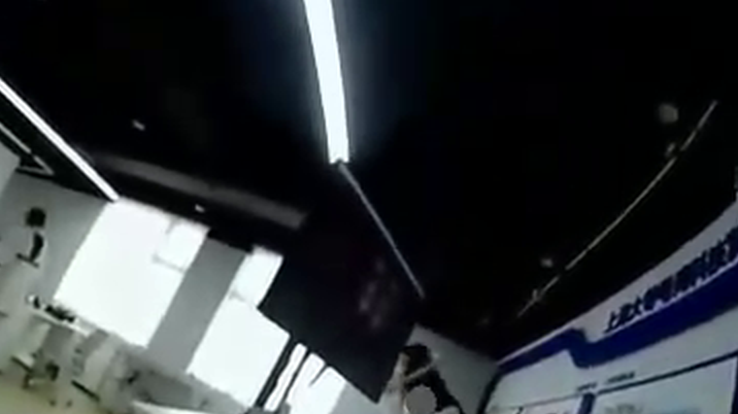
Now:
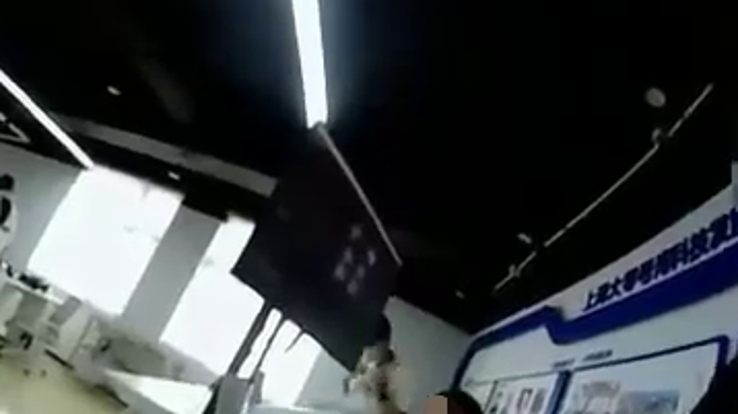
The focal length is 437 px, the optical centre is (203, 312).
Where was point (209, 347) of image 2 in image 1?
[235, 379]
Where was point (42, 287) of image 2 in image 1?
[68, 318]
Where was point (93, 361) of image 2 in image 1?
[120, 392]
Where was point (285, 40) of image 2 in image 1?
[305, 71]
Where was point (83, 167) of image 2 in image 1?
[108, 200]
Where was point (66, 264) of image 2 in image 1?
[93, 295]
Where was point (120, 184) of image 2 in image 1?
[146, 217]
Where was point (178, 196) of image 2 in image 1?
[203, 229]
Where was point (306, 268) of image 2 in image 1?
[330, 301]
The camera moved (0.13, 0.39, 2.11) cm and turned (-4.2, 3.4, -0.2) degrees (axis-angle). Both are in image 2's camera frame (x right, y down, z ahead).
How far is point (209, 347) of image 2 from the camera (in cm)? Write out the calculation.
In image 1: (235, 379)
Lens distortion: small
Without the rotation = (235, 379) rotated by (4.2, -3.4, 0.2) degrees = (209, 346)
Disparity in y = 346 - 347 = -1 px, too small to triangulate
Estimated depth ~ 500.1 cm
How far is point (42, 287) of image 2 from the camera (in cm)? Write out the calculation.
In image 1: (68, 318)
Lens distortion: too large to triangulate
Estimated depth ~ 484.9 cm
